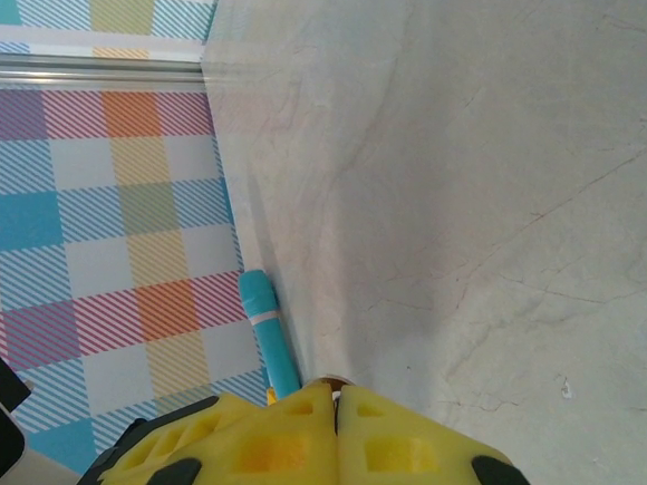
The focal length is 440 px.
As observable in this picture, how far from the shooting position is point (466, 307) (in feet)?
0.923

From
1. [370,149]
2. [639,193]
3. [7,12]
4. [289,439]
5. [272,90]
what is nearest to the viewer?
[289,439]

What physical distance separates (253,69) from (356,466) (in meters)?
0.552

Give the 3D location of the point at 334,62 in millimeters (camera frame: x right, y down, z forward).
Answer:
(9, -156, 380)

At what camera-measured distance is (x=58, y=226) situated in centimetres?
67.5

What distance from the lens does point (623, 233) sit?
0.191 m

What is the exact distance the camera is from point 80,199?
0.699 m

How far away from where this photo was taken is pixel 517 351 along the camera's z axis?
0.250m

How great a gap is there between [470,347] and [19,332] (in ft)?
2.058

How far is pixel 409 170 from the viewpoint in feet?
1.022

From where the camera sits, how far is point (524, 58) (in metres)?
0.220

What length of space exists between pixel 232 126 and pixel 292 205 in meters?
0.222

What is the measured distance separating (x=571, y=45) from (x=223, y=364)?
0.661 metres

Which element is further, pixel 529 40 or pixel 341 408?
pixel 529 40

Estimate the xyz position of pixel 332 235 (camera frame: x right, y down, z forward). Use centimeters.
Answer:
(0.9, -0.6, 42.7)

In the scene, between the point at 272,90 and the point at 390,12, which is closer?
the point at 390,12

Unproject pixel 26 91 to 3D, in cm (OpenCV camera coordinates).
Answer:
(-47.9, -24.3, 70.6)

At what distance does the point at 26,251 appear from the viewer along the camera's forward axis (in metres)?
0.649

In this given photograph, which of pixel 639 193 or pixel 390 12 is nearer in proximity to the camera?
pixel 639 193

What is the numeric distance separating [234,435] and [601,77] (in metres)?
0.208

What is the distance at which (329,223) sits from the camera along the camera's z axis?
0.430m

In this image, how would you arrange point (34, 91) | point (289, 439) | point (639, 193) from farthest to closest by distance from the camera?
1. point (34, 91)
2. point (639, 193)
3. point (289, 439)

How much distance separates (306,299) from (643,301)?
1.169ft
